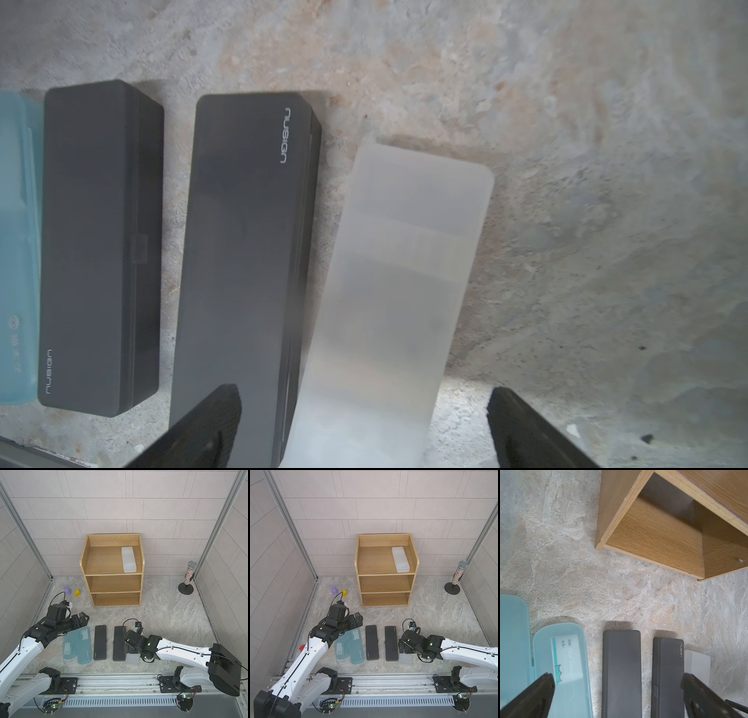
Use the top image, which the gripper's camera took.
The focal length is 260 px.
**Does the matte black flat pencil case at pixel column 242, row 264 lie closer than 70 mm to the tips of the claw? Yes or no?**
No

